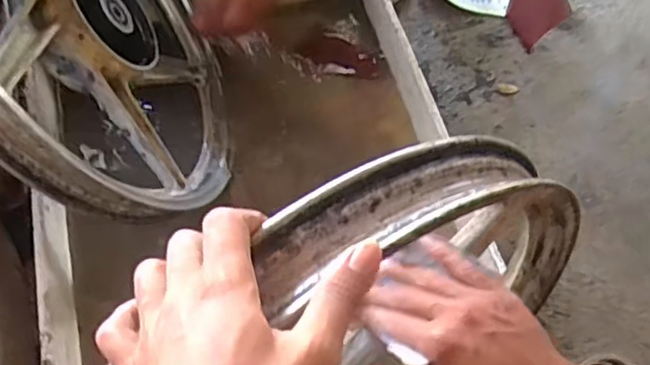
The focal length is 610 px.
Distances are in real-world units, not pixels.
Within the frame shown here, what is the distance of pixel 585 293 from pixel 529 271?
247 mm

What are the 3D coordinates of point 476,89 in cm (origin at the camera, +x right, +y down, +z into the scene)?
(23.5, -14.2, 93.1)

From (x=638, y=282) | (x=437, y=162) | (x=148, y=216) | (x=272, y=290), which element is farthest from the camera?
(x=638, y=282)

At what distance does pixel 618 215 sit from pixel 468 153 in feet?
1.68

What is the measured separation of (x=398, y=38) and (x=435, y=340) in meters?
0.56

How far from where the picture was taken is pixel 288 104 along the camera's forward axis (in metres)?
0.89

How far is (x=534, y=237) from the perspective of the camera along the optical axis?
495 mm

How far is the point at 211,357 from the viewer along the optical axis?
23.6 cm

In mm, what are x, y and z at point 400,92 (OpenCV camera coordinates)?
(111, -127, 879)

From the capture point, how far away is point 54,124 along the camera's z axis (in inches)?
33.34

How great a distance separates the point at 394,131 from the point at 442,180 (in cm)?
51.5

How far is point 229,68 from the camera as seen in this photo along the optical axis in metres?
0.91

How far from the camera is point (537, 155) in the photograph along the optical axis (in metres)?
0.86

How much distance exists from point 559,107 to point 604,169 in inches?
4.82

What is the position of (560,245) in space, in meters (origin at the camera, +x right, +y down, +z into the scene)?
(0.204, 0.054, 0.505)

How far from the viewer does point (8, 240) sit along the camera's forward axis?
2.682 ft

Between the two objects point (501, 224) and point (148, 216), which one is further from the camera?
point (148, 216)

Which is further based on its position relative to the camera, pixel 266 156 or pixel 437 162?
pixel 266 156

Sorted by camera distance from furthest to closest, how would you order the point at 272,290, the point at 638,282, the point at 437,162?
the point at 638,282 > the point at 437,162 > the point at 272,290

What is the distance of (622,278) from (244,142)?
1.750ft

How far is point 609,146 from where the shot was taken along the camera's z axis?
2.757 ft

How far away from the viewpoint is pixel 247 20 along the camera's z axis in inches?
34.26

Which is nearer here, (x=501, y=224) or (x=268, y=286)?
(x=268, y=286)
